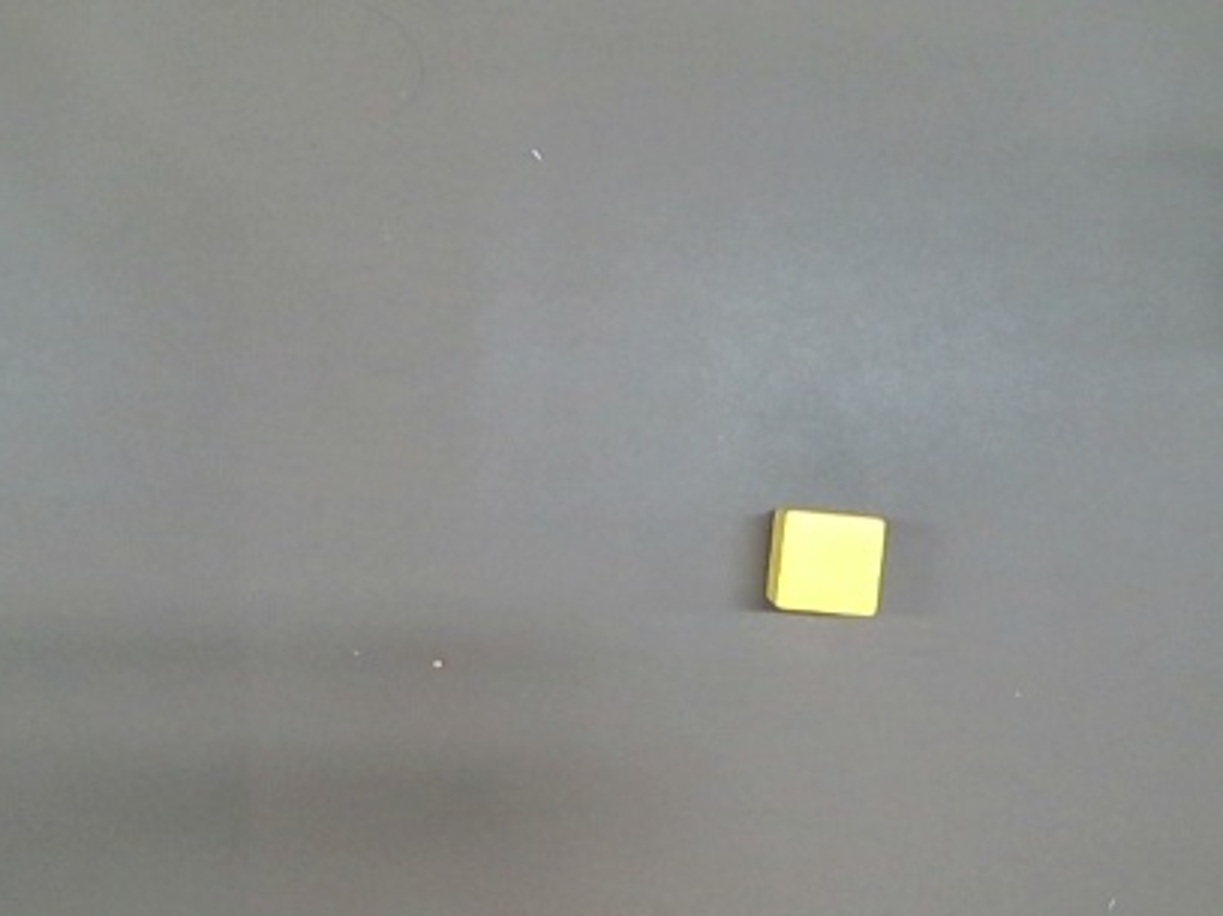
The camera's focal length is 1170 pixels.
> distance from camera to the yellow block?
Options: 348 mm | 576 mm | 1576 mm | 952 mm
576 mm
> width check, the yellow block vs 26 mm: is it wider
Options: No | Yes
Yes
